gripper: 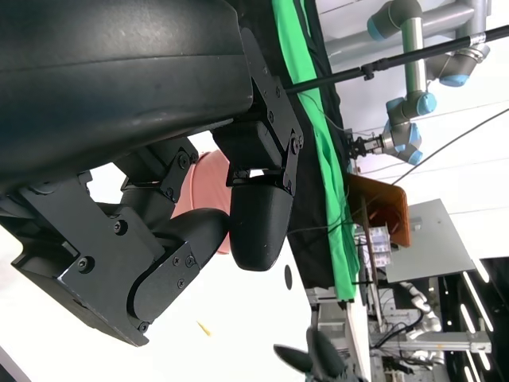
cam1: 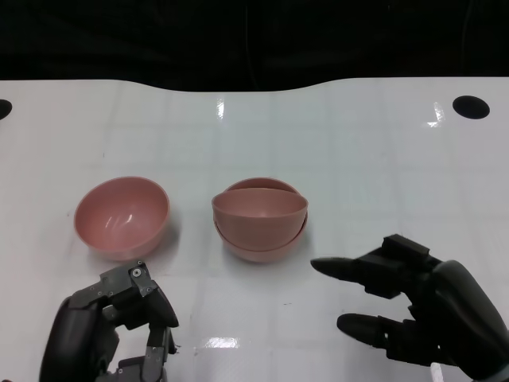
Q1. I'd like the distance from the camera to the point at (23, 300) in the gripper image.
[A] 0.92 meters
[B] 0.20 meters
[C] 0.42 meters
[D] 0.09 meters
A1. B

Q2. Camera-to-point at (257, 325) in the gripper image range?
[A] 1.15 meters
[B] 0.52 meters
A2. B

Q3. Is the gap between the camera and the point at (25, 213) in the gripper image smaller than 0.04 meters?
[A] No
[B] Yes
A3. A

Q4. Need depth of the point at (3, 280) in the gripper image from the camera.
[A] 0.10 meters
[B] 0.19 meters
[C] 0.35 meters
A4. B

